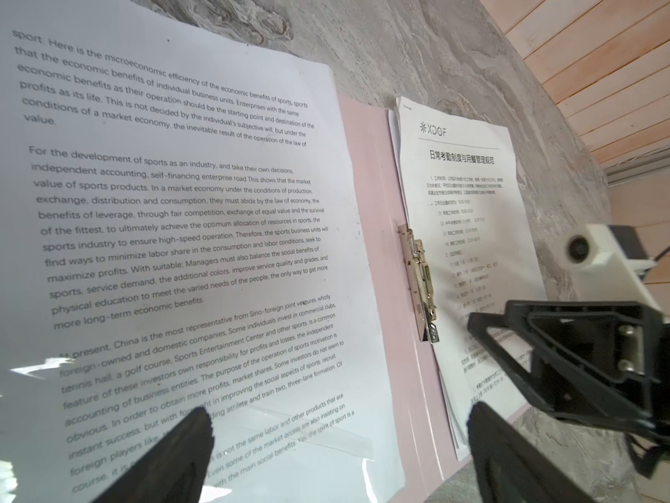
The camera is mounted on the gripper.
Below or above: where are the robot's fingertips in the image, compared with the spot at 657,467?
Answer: Above
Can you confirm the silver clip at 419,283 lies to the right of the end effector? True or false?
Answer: True
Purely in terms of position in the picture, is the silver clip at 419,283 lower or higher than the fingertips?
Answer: Higher
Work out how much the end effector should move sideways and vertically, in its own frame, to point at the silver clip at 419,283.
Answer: Right: 7.3 cm, down: 4.0 cm
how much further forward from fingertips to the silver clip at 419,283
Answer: 14.8 cm
